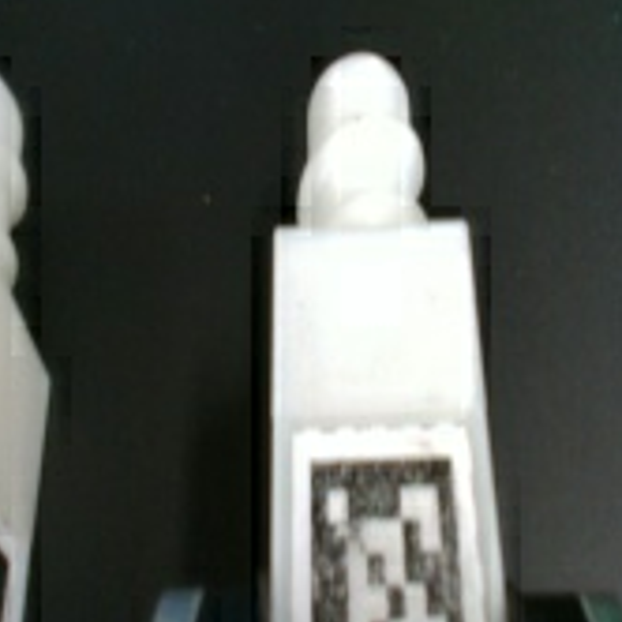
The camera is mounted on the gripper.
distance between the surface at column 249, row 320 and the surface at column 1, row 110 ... 5.0 cm
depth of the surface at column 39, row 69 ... 14.0 cm
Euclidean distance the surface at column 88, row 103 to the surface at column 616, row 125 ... 12.2 cm
